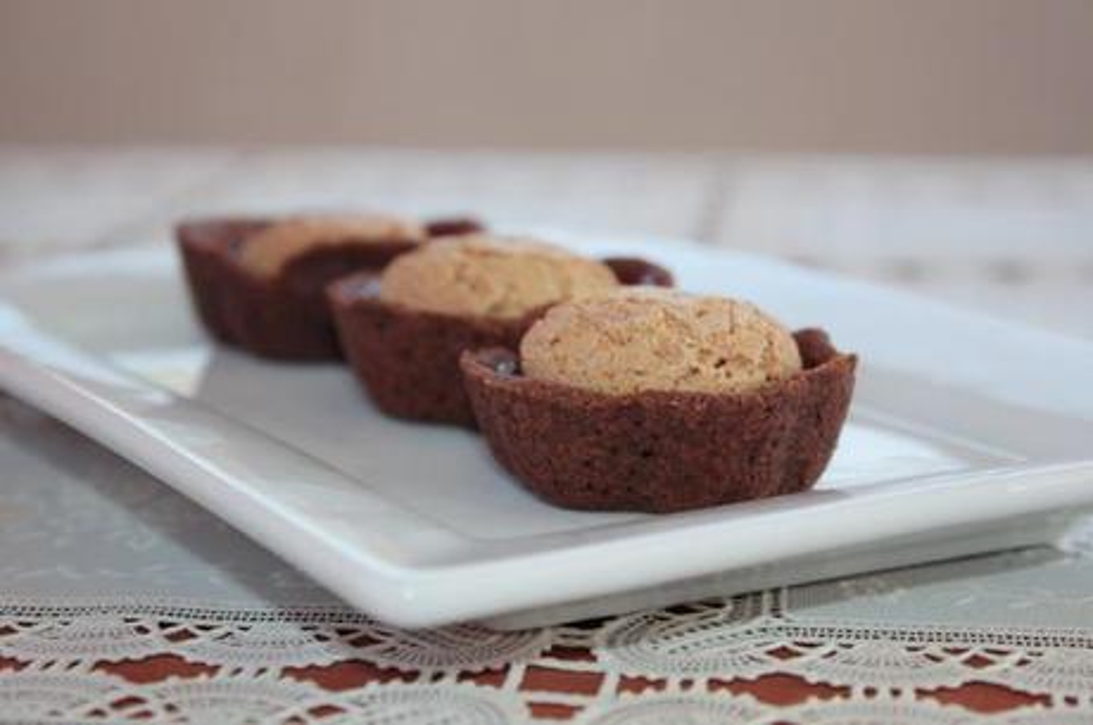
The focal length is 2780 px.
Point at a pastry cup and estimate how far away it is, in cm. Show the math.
Location: (661, 436)
Opposite edges: (485, 436), (837, 431)
Size in the image = √((837 − 485)² + (436 − 431)²) = 352 px
Physical size ≈ 6.2 cm
Distance = focal length × physical size / size in the image = 2780 × 6.2 / 352 = 49.0 cm
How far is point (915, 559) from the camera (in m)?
0.470
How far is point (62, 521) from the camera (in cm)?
51.1
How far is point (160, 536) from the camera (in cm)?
49.9
